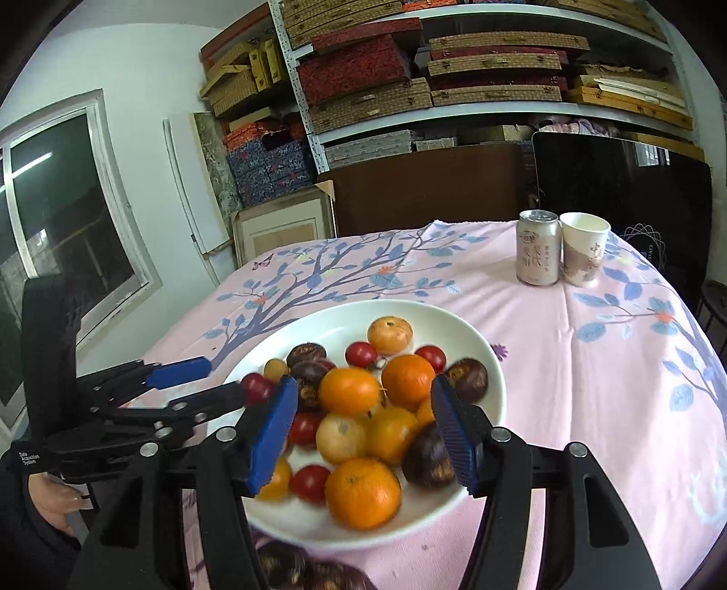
### The spot at pixel (427, 246) farther than the spot at pixel (404, 461) by? No need to be exact. Spell it out.
thirty-four centimetres

### The spot at pixel (569, 158) farther than the spot at pixel (560, 408) by? No need to be exact. Spell it out.
fifty-one centimetres

### The spot at pixel (155, 162) farther than the spot at pixel (495, 361) by? No need to be exact. Spell it out.
seventy-six centimetres

### What is the distance between the spot at pixel (560, 408) and the spot at pixel (404, 461), measured point to point? No need to be exact. Spell it out.
fourteen centimetres

### Give me the direct distance from the spot at pixel (155, 162) to the spot at pixel (482, 421). No need to be exact. Spell it out.
one hundred sixty-one centimetres

### how far away is the spot at pixel (482, 421) from the camera in this shot
No need to be exact. Spell it out.
eight centimetres

